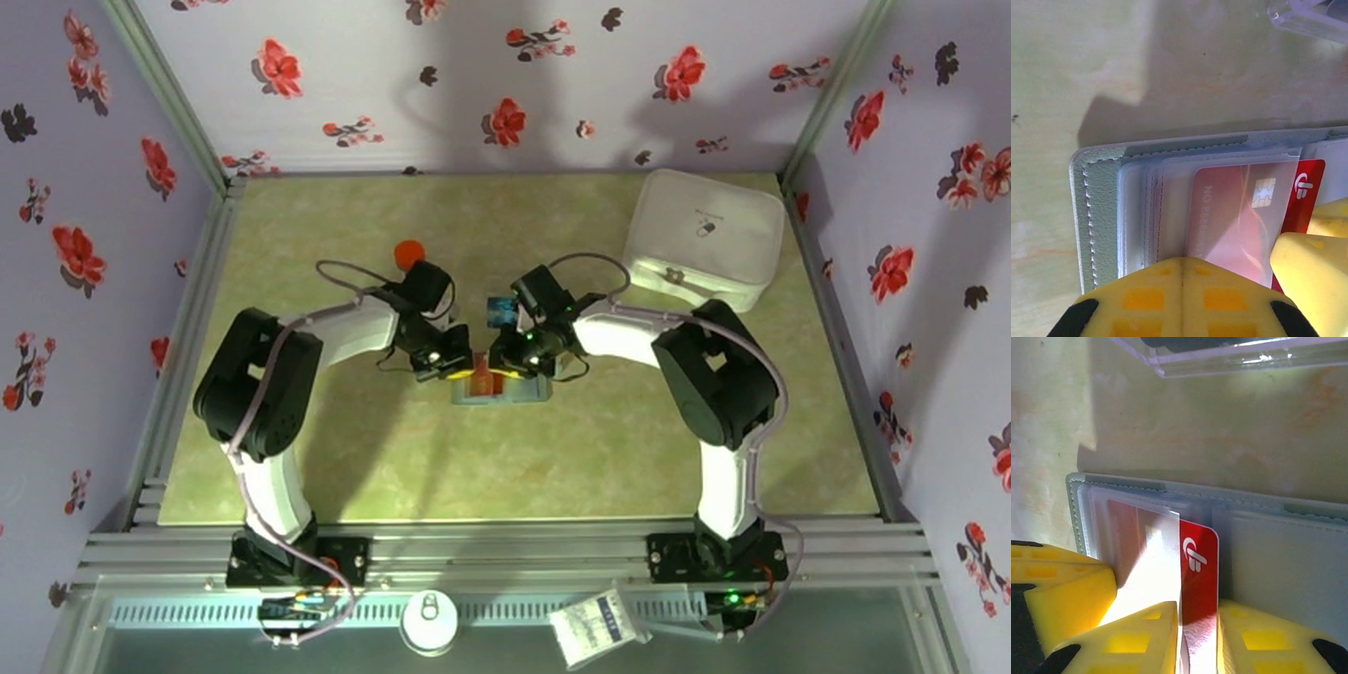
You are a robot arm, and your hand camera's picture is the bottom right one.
Compute the left/right, up/down and forward/back components of the move to the grey-blue card holder at (1315, 576), in the hand frame. In cm, please. Roughly is fine.

right by 3 / up by 2 / back by 1

